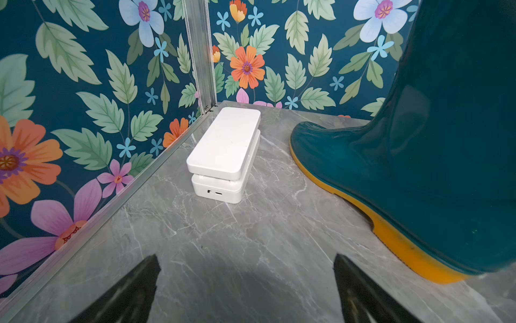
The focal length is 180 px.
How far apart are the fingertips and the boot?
165 millimeters.

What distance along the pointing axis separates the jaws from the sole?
47 millimeters.

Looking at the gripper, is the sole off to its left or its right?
Right.

